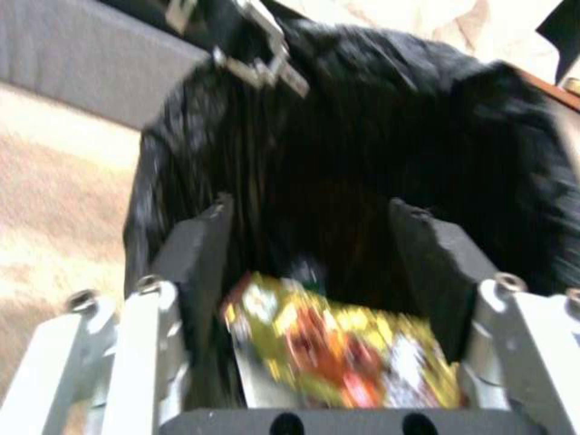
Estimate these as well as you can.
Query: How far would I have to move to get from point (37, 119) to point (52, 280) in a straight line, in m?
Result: 0.332 m
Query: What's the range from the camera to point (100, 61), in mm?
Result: 627 mm
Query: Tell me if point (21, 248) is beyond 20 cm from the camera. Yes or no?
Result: Yes
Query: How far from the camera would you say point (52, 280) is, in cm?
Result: 40.3 cm
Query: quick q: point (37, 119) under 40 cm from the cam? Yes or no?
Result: No
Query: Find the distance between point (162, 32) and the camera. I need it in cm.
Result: 63.9 cm
